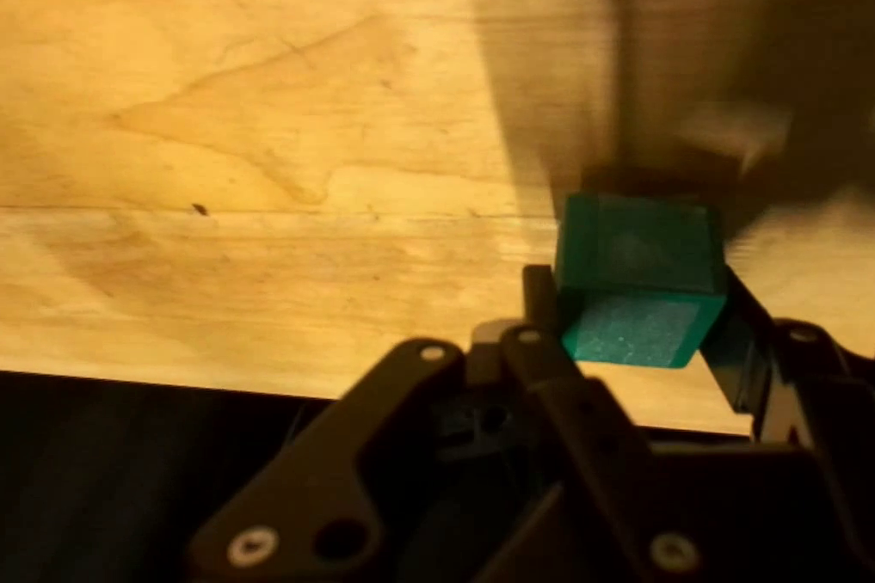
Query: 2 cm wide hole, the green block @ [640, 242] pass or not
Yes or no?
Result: No
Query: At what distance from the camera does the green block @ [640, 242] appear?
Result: ~150 mm
